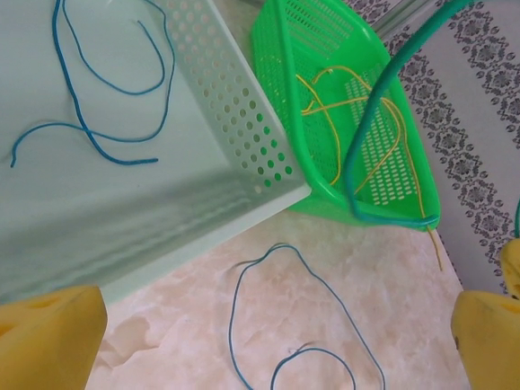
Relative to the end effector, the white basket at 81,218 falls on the left.
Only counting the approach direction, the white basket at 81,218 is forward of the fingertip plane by 6.0 in.
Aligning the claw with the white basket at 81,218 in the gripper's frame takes 5.8 in left and 2.8 in down.
